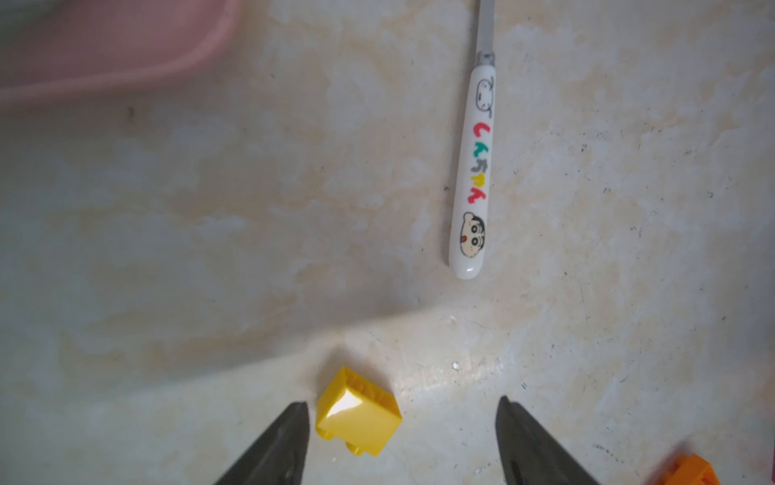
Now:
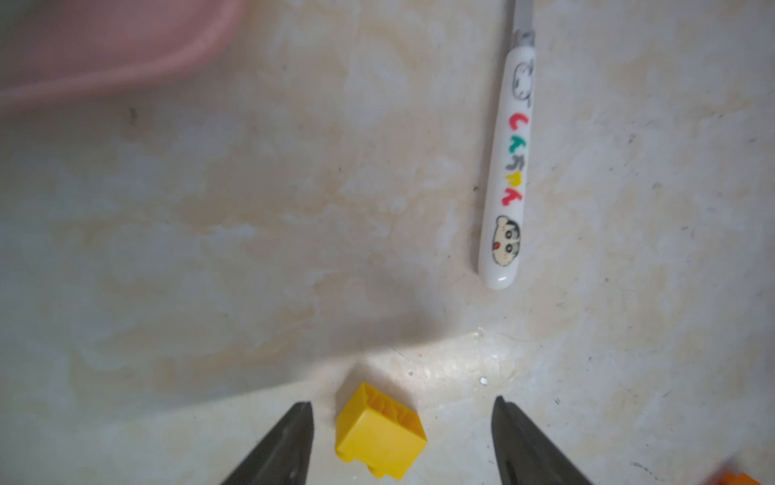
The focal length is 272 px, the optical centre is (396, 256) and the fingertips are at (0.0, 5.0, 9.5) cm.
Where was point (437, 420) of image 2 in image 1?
[412, 402]
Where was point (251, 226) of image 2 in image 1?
[239, 218]
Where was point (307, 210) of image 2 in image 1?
[292, 204]
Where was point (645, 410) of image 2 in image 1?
[604, 394]
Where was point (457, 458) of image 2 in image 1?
[431, 439]
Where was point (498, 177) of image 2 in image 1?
[465, 177]
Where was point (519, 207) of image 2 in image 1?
[484, 205]
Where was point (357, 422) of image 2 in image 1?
[336, 402]
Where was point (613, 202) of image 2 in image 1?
[569, 203]
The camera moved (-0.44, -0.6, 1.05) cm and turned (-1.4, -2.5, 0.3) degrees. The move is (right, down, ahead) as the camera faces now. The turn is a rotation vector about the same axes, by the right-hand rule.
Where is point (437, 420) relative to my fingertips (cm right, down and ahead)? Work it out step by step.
In image 1: (412, 402)
Lens distortion: small
With the camera's turn undone = (412, 402) rotated by (1.4, 2.5, -0.3) degrees = (424, 394)
Shift in y = 394 - 420 = -26 px
Pixels from centre = 394 - 256 = 138 px
Depth = (focal length * move down - pixels from centre * move ahead) / shift = (272 * (-0.6) - 138 * 1.05) / (-26) = (-163.2 - 144.9) / (-26) = -308.1 / (-26) = 11.9 cm
Right of the camera: about 1.7 cm
Down from the camera: about 6.7 cm
Offset = (right, down, depth) - fingertips = (1.7, 6.7, 11.9) - (0.0, 5.0, 9.5) = (1.7, 1.7, 2.4) cm
Would closing now pinch that exact spot? no
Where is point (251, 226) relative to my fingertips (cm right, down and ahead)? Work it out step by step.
In image 1: (239, 218)
Lens distortion: small
With the camera's turn undone = (239, 218) rotated by (1.4, 2.5, -0.3) degrees = (254, 213)
Shift in y = 213 - 226 = -13 px
Pixels from centre = 213 - 256 = -43 px
Depth = (focal length * move down - pixels from centre * move ahead) / shift = (272 * (-0.6) - (-43) * 1.05) / (-13) = (-163.2 - (-45.15)) / (-13) = -118.05 / (-13) = 9.1 cm
Right of the camera = (x - centre x) * depth / focal length = (251 - 396) * 9.1 / 272 = -4.9 cm
Down from the camera = (y - centre y) * depth / focal length = (226 - 256) * 9.1 / 272 = -1.0 cm
Offset = (right, down, depth) - fingertips = (-4.9, -1.0, 9.1) - (0.0, 5.0, 9.5) = (-4.9, -6.0, -0.4) cm
Would closing now pinch that exact spot? no
